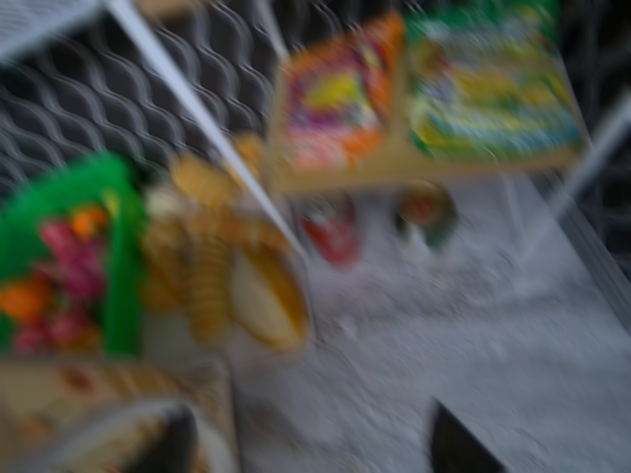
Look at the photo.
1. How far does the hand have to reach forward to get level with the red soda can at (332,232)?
~9.9 inches.
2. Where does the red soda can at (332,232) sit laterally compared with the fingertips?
1.0 inches right.
